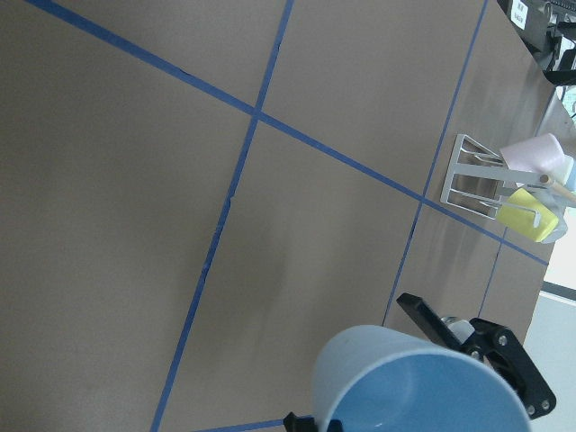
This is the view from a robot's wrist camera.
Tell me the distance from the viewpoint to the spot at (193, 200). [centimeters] 45.2 cm
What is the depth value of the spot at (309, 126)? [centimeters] 53.8 cm
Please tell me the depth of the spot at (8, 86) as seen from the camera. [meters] 0.327 m
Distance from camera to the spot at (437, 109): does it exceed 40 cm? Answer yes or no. yes
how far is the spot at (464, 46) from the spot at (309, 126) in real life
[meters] 0.394 m
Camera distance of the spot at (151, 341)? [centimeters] 45.4 cm
